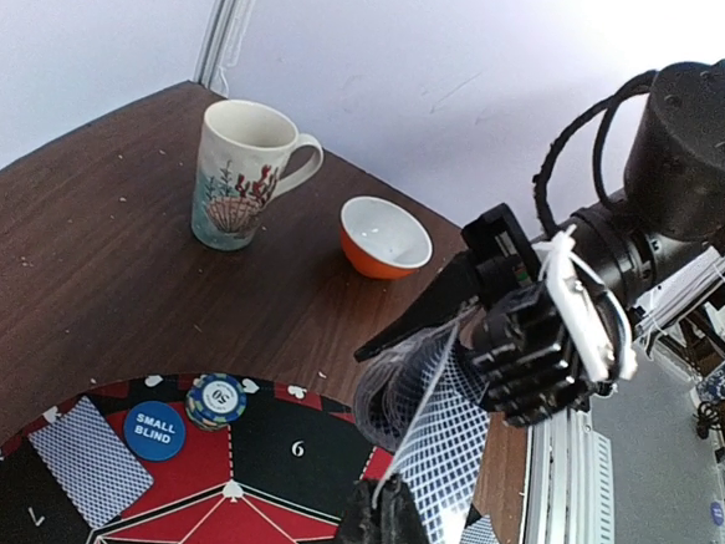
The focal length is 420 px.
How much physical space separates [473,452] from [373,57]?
2.113 ft

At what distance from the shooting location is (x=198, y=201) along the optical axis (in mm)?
397

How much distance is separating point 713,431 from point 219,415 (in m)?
0.939

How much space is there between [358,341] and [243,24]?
0.599 m

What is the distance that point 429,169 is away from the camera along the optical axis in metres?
0.691

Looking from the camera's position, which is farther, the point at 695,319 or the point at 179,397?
the point at 695,319

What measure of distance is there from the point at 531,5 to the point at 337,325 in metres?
0.528

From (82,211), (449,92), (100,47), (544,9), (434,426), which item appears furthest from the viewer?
(449,92)

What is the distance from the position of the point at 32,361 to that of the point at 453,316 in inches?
12.79

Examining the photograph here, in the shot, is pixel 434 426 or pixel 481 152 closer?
pixel 434 426

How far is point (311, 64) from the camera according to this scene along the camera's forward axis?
657 millimetres

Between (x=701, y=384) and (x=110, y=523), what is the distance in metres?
0.992

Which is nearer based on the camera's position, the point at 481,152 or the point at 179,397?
the point at 179,397

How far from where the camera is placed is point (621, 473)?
441 millimetres

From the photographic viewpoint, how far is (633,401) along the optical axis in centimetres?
56.5

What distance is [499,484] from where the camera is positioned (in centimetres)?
37.3

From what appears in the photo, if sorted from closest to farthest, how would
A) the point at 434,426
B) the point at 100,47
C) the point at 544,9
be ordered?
the point at 434,426 → the point at 100,47 → the point at 544,9

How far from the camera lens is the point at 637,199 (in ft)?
0.517

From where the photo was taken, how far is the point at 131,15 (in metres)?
0.443

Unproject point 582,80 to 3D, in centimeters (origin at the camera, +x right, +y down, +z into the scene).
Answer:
(33.1, -29.4, 53.1)

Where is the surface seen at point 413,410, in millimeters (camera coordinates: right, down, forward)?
(18, 50, 144)

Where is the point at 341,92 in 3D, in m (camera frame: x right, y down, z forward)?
(-0.037, -0.304, 0.669)

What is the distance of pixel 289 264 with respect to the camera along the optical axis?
464mm
